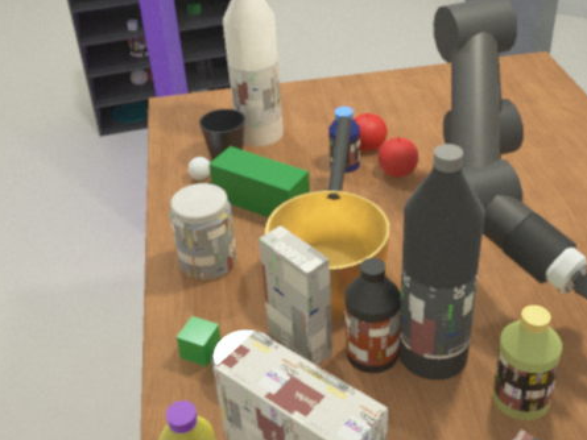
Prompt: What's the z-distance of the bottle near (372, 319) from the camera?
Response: 918 mm

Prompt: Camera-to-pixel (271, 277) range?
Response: 961 mm

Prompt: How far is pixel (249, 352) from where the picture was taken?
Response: 734 mm

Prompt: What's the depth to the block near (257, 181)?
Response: 1201 mm

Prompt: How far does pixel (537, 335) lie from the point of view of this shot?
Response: 851 mm

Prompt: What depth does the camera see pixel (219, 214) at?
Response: 1070 mm

